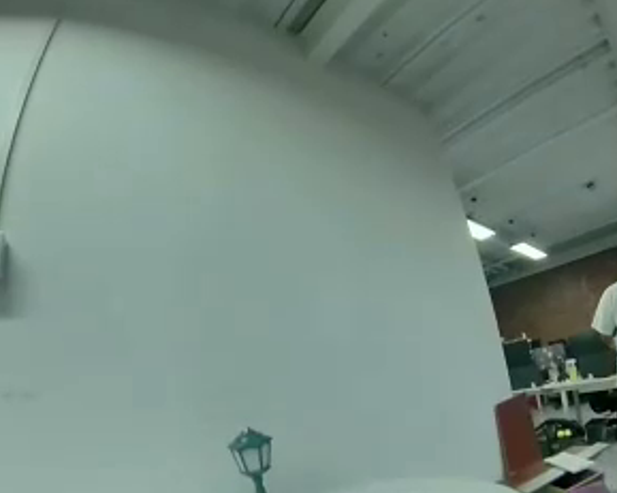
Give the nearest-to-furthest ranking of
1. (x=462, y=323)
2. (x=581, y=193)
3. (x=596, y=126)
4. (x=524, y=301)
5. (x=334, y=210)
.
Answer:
(x=334, y=210) → (x=462, y=323) → (x=596, y=126) → (x=581, y=193) → (x=524, y=301)

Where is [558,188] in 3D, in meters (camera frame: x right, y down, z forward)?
(2.704, -0.797, 3.101)

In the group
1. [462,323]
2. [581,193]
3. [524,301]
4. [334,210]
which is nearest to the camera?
[334,210]

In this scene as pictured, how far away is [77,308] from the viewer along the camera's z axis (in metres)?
0.548

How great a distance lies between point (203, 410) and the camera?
22.89 inches

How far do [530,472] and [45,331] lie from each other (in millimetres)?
1660

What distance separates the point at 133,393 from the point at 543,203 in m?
4.307

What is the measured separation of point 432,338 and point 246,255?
0.739 m

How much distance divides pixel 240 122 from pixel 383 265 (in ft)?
2.132

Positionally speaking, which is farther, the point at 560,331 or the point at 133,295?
the point at 560,331

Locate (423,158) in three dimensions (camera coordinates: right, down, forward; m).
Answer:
(0.595, -0.481, 1.691)

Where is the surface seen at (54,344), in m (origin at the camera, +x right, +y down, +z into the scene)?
(-0.469, 0.149, 0.494)

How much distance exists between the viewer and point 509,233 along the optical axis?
407.3 cm

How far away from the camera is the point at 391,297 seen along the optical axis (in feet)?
3.460

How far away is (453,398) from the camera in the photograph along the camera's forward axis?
103.0 centimetres

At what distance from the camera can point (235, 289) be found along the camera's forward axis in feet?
2.473

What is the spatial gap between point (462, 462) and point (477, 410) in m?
0.245

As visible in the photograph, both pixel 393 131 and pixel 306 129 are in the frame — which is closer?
pixel 306 129

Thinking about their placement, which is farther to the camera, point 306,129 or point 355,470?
point 306,129

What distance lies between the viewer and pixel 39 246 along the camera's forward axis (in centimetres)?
55.6

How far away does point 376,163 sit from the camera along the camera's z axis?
1370 mm

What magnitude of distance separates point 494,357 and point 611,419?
9.405 feet

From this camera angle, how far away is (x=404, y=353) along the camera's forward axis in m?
0.979
